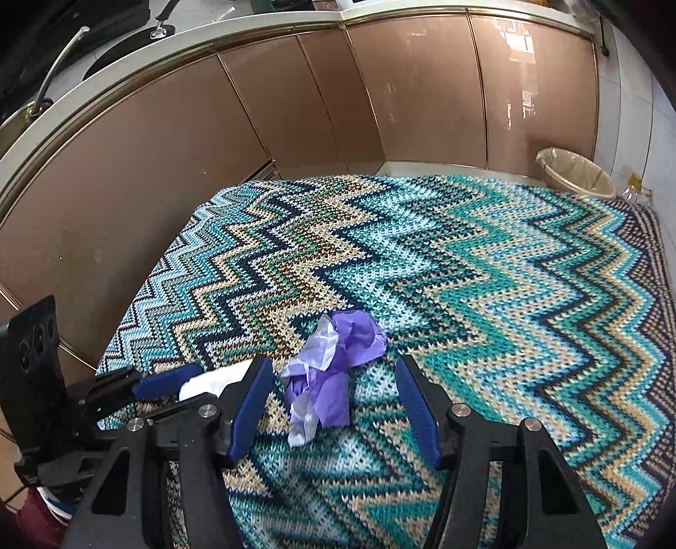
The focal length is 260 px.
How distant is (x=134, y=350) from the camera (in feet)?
0.718

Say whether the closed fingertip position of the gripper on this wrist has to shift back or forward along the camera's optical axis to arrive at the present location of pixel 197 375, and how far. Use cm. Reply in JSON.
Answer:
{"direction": "forward", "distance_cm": 4.1}

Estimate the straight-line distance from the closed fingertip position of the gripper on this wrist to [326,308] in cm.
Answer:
5.2

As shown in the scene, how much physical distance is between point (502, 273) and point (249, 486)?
20.4 centimetres

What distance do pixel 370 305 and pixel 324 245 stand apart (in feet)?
0.237

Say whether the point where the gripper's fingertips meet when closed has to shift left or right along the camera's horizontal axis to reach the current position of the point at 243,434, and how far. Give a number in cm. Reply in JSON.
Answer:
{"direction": "left", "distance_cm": 3.1}

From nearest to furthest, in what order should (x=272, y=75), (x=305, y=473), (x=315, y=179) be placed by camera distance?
1. (x=305, y=473)
2. (x=315, y=179)
3. (x=272, y=75)

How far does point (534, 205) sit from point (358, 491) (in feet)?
0.788

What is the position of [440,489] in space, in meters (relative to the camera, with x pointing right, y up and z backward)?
(0.050, -0.093, -0.090)

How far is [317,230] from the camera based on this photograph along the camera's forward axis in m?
0.222

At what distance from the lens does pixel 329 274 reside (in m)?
0.190

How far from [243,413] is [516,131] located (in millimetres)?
1057

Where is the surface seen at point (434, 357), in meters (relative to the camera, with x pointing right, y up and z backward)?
(0.055, -0.035, -0.131)

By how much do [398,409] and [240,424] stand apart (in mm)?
81

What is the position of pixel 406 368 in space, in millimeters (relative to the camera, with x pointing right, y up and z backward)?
(30, -31, -103)

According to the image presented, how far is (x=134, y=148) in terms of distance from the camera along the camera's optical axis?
10.87 inches

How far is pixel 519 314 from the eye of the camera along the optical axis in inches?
4.94

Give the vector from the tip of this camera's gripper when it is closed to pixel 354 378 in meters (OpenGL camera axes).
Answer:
(0.010, -0.010, -0.009)

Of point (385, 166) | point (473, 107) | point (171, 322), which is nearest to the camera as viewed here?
point (171, 322)

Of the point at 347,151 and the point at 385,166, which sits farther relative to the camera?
the point at 385,166

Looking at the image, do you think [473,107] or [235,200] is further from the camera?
[473,107]

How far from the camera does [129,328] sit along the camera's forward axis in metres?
0.243

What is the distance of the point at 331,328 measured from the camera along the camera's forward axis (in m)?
0.128

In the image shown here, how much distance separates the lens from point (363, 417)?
124 millimetres

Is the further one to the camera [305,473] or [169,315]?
[169,315]

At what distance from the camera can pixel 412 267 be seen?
6.69 inches

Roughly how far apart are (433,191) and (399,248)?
72 mm
